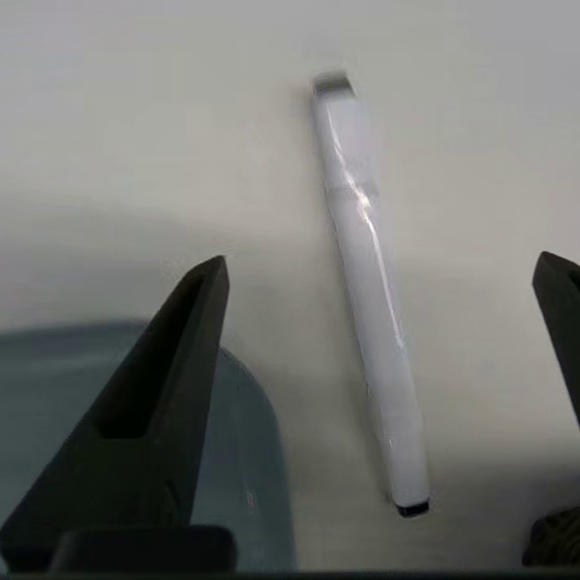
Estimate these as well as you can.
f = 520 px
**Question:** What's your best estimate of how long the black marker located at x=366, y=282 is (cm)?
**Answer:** 16.1 centimetres

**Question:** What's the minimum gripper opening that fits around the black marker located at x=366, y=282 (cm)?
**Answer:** 1.6 centimetres

